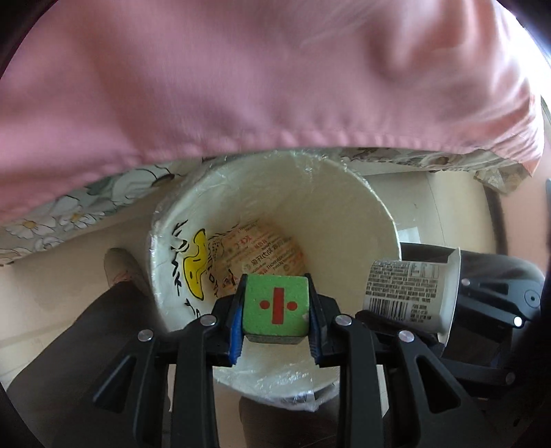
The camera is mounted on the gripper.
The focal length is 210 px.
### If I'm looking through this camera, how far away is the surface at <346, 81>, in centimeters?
About 6.0 centimeters.

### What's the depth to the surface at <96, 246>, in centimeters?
36.2 centimeters, roughly.

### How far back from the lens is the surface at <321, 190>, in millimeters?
About 241 millimeters from the camera.

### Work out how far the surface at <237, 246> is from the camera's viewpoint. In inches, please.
Depth: 17.2 inches.

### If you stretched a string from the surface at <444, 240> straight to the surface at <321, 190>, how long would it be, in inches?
~27.8 inches

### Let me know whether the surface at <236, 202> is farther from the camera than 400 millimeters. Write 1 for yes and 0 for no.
0

